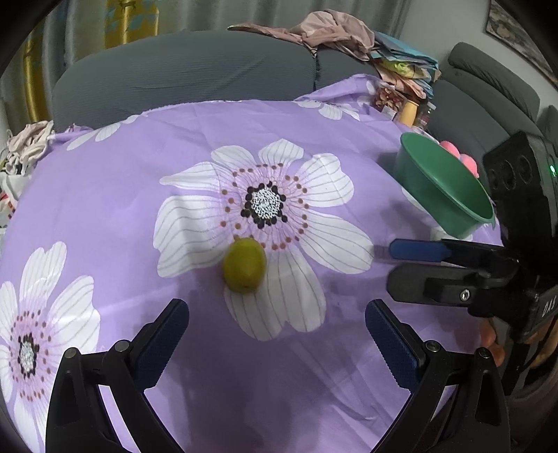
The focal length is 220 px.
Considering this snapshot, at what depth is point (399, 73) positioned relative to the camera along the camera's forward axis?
0.508 m

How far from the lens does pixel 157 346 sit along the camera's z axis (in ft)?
0.235

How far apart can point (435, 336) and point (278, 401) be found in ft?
0.491

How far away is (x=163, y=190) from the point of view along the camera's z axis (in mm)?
186

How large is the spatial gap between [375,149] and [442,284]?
0.387 metres

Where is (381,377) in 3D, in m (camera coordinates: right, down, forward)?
(0.080, 0.107, 0.127)

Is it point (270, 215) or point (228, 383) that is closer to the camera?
point (228, 383)

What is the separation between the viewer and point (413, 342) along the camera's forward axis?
0.217 ft

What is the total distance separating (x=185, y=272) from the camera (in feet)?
0.459

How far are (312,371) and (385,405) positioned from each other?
6.4 cm

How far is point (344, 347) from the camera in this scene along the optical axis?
15.0cm

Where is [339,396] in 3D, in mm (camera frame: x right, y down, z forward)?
(43, 112, 118)

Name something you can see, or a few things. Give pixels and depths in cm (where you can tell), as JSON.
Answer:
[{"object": "grey sofa", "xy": [188, 76], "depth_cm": 38.0}, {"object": "yellow jar", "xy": [408, 111], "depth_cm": 61.2}, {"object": "yellow-green lemon-like fruit", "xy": [244, 264], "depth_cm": 15.3}, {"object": "green bowl", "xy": [443, 188]}, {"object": "purple flowered cloth", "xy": [122, 194], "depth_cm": 20.0}]

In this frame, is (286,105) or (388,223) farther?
(286,105)

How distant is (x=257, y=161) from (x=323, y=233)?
11.2 cm

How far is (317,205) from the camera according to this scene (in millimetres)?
237

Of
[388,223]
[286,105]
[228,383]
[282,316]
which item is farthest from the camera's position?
[286,105]

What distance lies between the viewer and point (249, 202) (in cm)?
20.8
